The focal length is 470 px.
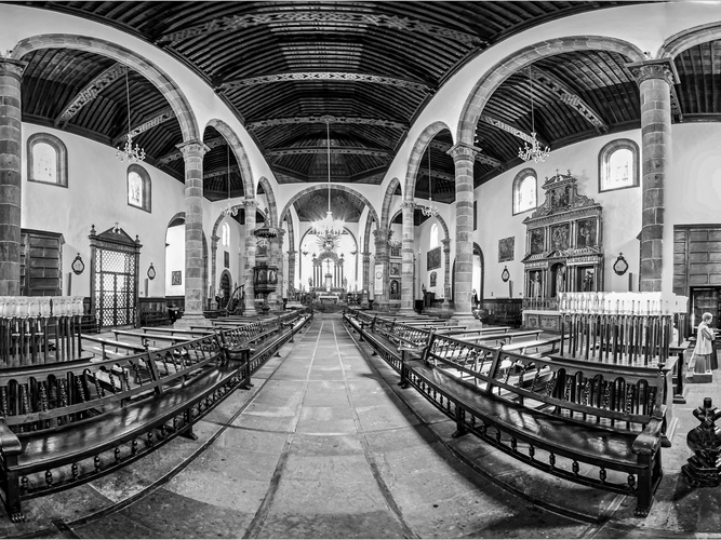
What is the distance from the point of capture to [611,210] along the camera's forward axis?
15754mm

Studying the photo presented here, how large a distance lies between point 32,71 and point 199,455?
1304 centimetres

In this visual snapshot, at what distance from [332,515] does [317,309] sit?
2542 cm

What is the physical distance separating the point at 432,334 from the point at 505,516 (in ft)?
11.5

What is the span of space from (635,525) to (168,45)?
11654 mm

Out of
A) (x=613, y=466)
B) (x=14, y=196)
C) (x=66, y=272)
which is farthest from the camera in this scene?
(x=66, y=272)

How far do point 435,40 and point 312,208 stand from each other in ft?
66.1

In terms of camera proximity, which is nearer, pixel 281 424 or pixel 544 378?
pixel 281 424

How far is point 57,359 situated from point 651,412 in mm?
6776

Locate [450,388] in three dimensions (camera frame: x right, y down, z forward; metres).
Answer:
(0.80, 1.08, 4.27)

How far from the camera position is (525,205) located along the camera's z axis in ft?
63.2

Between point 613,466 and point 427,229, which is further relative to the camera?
point 427,229

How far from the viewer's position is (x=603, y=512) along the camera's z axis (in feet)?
8.33

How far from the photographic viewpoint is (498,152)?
1980cm

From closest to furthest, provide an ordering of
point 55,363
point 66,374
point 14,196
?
point 55,363 → point 66,374 → point 14,196

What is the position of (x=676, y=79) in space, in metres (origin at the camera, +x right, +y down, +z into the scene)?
(6.54, -3.98, 9.91)

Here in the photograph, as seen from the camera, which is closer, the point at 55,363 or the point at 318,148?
the point at 55,363

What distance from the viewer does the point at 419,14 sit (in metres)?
10.0

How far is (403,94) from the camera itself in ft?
47.6

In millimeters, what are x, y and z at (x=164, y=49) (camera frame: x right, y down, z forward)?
(-4437, -4966, 10367)

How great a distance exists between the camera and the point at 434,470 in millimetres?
3110

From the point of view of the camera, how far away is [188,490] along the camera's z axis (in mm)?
2772

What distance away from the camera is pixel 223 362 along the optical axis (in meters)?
5.62
